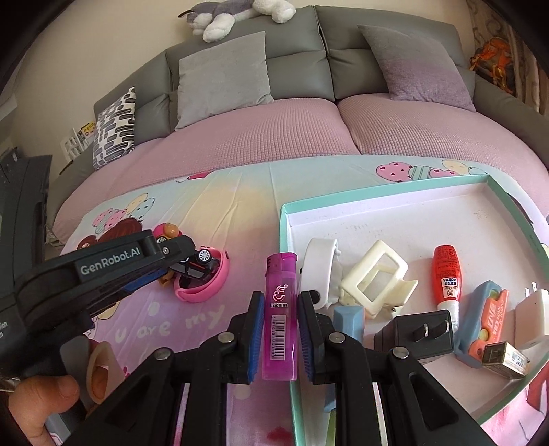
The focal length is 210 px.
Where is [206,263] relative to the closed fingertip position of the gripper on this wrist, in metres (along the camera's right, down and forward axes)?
(-0.065, -0.018, 0.048)

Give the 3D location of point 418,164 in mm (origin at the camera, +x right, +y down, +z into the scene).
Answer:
(211, -117, 250)

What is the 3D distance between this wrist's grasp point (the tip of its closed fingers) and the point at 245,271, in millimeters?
79

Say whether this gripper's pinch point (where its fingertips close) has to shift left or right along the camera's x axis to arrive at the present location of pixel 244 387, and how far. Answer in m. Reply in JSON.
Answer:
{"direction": "left", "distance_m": 0.027}

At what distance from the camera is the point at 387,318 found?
0.451 ft

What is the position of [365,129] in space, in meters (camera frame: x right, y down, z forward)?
(0.201, -0.260, 0.406)

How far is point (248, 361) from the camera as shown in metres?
0.07

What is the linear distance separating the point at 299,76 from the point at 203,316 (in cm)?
86.6

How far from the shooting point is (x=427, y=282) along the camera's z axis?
0.14m

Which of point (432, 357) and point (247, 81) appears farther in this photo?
point (247, 81)

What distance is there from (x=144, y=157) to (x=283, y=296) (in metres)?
0.74

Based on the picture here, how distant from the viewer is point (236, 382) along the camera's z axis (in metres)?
0.07

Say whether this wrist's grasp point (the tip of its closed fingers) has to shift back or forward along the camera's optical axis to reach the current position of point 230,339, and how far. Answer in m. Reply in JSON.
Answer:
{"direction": "back", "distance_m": 0.052}

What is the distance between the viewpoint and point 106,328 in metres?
0.18

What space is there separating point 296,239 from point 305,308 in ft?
0.37

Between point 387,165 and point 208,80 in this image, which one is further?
point 208,80

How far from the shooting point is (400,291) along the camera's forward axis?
4.87 inches

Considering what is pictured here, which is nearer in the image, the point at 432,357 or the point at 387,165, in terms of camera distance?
the point at 432,357

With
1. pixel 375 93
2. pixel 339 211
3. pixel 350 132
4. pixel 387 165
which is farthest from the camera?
pixel 375 93

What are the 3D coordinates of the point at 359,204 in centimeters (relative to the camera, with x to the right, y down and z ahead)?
(8.4, -3.8, 20.3)

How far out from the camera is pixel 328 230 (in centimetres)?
20.6

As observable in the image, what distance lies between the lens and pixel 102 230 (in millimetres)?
322

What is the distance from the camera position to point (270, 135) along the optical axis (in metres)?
0.42

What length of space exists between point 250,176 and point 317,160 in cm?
10.6

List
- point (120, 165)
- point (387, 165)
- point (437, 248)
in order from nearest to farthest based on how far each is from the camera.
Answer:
point (437, 248) < point (387, 165) < point (120, 165)

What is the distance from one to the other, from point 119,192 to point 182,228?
39.6 centimetres

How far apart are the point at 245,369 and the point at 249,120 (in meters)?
0.60
